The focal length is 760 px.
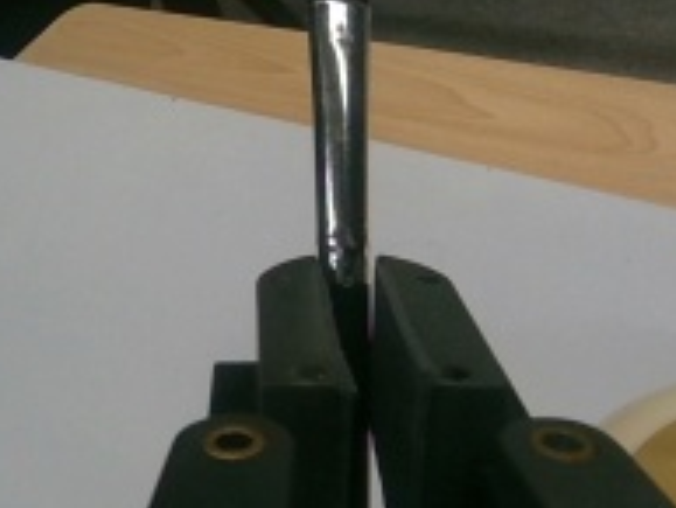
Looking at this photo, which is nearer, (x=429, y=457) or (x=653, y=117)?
(x=429, y=457)

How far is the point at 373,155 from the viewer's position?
38.4 centimetres

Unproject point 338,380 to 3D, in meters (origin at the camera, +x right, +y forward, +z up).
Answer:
(0.000, 0.079, -0.013)

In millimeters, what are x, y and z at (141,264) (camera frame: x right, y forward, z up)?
(-97, 370, -5)

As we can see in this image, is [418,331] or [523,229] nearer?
[418,331]

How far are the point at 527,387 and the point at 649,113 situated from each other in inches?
7.04

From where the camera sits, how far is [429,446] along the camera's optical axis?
77 mm

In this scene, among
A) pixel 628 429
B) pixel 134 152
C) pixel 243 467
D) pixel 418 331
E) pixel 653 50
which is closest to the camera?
pixel 243 467

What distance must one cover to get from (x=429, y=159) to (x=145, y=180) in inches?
6.02

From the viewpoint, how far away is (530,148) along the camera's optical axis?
0.393 metres

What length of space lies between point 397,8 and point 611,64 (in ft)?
1.483

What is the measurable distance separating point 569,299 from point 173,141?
23.3 centimetres

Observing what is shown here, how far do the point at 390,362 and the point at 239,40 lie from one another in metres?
0.460

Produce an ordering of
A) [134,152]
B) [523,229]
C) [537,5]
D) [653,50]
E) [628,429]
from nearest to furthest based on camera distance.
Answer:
[628,429] < [523,229] < [134,152] < [653,50] < [537,5]

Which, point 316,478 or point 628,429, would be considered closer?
point 316,478

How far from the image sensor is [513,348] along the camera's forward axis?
0.976 feet

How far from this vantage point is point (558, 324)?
30.1 cm

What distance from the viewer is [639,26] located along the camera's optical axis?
4.591ft

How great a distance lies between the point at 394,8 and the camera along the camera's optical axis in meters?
1.588

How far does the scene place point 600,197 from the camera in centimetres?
33.7

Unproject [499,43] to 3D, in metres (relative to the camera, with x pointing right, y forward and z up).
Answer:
(0.293, 1.450, 0.386)

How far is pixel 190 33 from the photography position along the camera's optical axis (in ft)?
1.758

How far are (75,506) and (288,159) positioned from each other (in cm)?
19.8
